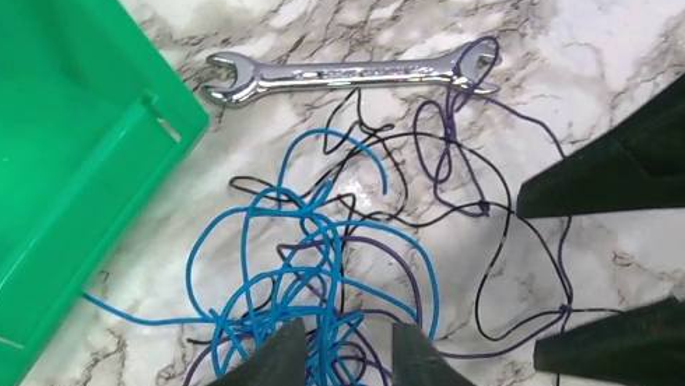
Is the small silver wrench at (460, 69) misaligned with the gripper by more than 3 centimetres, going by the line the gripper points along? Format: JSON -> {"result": true}
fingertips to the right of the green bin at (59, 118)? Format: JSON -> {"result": true}
